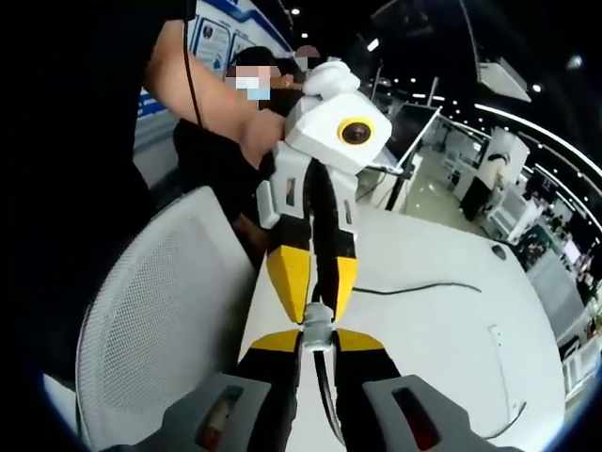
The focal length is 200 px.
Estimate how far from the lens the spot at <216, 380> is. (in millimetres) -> Close to 48 millimetres.
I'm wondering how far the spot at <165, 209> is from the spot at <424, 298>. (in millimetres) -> Around 522 millimetres, point to point.
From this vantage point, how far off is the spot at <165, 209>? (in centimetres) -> Somewhere near 23.1 centimetres.
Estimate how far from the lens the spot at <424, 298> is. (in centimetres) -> 37.9 centimetres from the camera.
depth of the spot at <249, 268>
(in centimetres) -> The spot at <249, 268> sits about 40.4 centimetres away.
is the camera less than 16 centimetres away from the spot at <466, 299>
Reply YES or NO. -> NO
